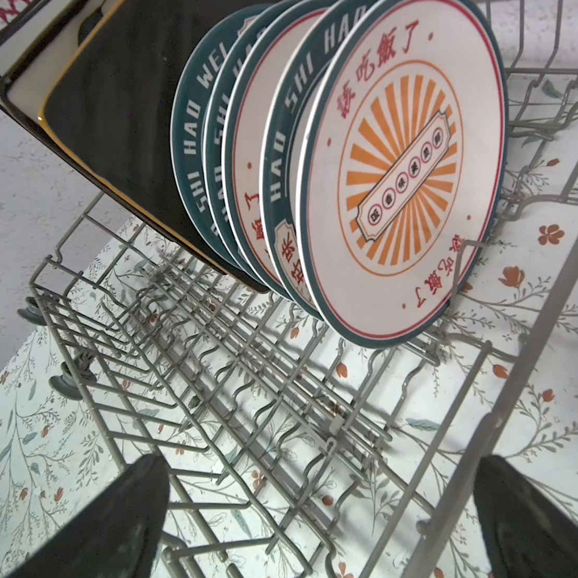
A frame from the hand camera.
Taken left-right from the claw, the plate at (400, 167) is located 47 millimetres right.
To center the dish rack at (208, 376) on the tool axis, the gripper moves 102 millimetres left and 138 millimetres down.
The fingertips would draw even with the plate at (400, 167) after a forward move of 140 millimetres.
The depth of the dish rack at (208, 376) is 326 millimetres.
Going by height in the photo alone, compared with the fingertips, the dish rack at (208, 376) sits higher.
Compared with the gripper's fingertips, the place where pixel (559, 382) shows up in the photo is higher.
